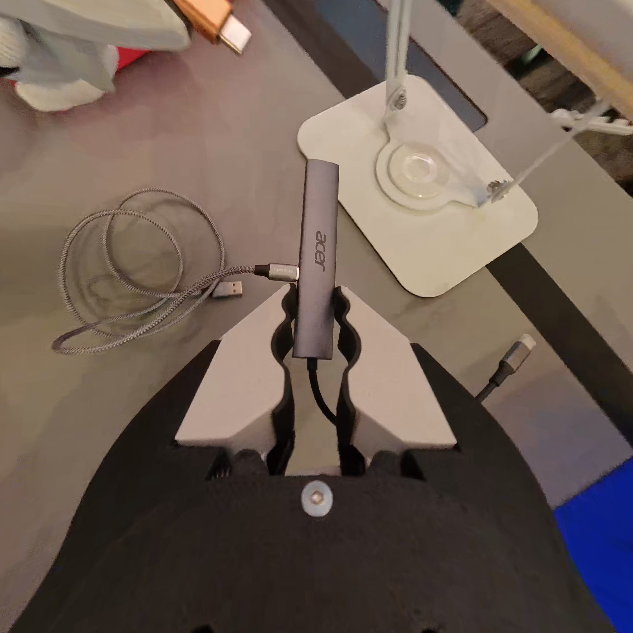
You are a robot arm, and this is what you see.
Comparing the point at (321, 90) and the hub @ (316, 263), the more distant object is the point at (321, 90).
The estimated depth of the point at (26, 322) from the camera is 23 cm.
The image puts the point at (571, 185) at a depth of 28 cm.
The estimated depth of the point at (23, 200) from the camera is 25 cm.
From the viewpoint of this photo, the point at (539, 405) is 23 cm away.
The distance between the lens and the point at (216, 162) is 27 cm.
